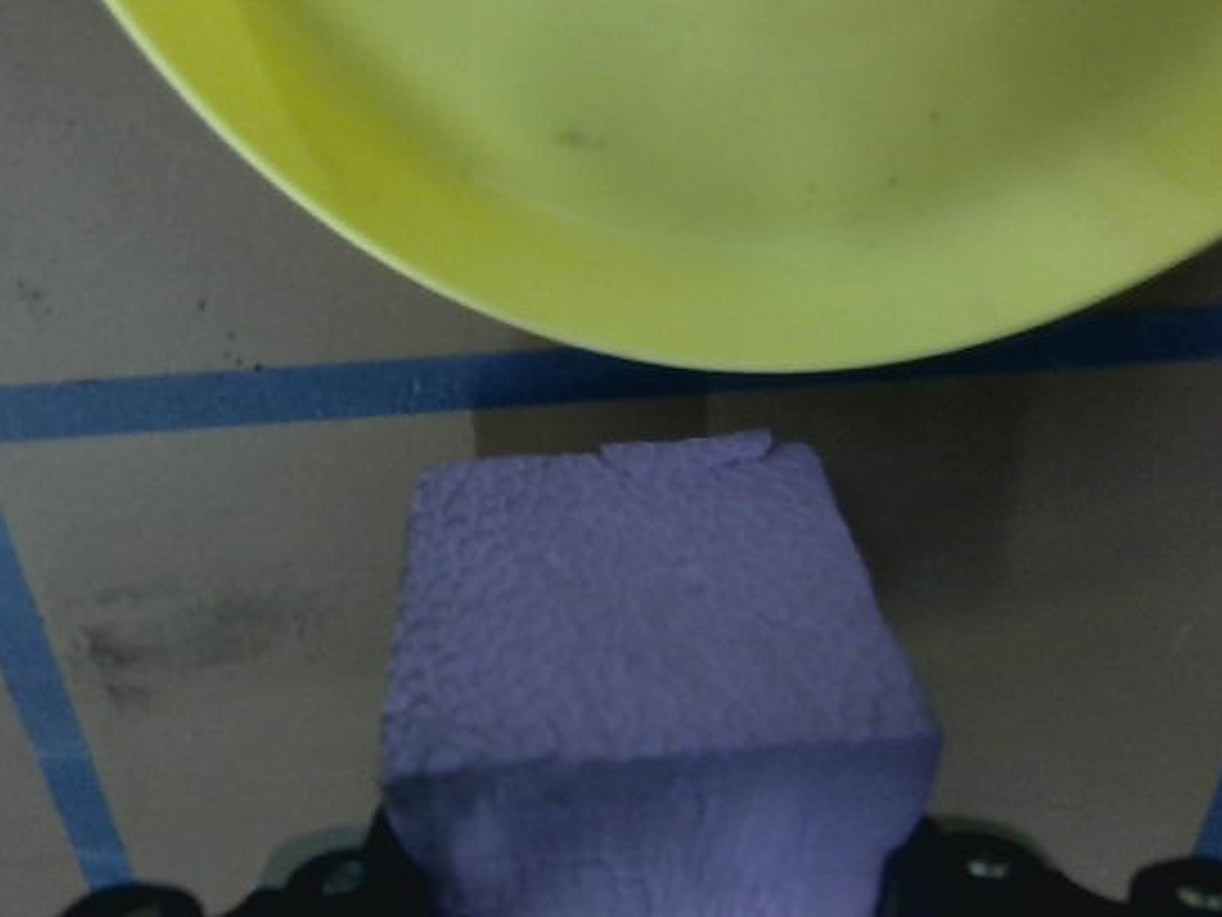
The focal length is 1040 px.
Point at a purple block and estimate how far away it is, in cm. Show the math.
Pixel: (648, 682)
Edges: (389, 674), (913, 674)
Size in the image = 913 - 389 = 524 px
Physical size ≈ 5.6 cm
Distance = focal length × physical size / size in the image = 1040 × 5.6 / 524 = 11.1 cm
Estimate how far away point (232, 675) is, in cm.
19.1
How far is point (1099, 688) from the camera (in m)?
0.204
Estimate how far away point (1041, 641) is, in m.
0.197
